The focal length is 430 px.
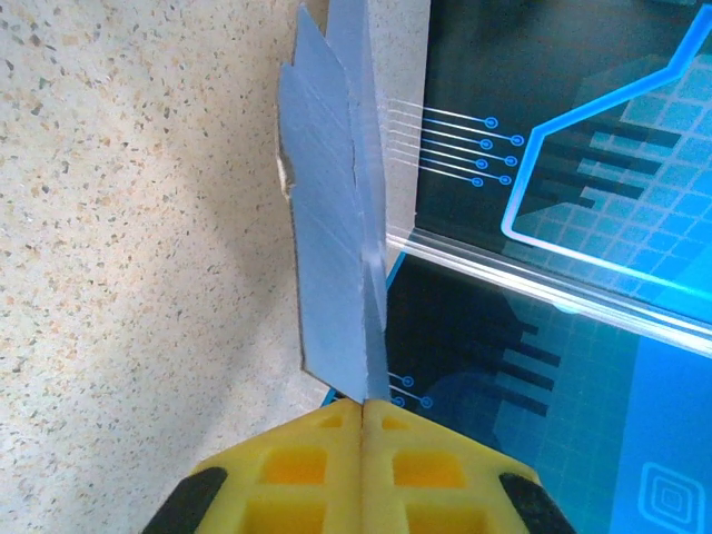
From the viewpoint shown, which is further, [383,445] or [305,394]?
[305,394]

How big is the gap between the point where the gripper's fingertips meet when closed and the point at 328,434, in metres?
0.021

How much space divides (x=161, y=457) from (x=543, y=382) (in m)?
0.586

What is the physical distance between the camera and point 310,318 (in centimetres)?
9.1

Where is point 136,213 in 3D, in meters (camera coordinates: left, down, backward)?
(0.100, -0.024, -0.195)

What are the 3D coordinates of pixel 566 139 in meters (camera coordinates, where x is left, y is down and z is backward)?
(-0.269, -0.162, -0.549)

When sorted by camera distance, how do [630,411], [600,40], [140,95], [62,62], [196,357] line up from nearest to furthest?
1. [62,62]
2. [140,95]
3. [196,357]
4. [600,40]
5. [630,411]

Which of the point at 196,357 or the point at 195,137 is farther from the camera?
the point at 196,357

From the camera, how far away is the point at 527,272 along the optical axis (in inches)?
29.74

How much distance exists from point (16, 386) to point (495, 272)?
2.330ft

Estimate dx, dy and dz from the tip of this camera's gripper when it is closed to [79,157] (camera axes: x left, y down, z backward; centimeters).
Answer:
(10.6, -7.5, -6.9)

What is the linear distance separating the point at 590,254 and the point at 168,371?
64.7 centimetres

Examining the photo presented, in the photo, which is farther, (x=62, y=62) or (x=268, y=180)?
(x=268, y=180)

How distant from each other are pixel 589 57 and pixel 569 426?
503mm

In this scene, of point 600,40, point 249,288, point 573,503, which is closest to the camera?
point 249,288

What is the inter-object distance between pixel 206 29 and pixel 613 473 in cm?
71.5

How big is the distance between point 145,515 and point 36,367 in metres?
0.168

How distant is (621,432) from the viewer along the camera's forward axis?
0.632m

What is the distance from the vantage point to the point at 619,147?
52.7 cm

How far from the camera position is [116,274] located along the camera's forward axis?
197 mm

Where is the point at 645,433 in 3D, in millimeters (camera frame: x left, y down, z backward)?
(-425, 245, -628)

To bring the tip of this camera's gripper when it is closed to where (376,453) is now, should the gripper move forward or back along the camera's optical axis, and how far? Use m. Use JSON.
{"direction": "back", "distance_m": 0.025}

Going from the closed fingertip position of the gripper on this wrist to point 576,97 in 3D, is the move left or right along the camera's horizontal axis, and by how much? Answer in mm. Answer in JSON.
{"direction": "right", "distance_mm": 257}

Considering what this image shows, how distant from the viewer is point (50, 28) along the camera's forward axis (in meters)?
0.138

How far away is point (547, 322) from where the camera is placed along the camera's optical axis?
2.418 feet

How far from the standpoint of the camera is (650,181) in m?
0.544

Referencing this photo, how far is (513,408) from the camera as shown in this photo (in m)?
0.662
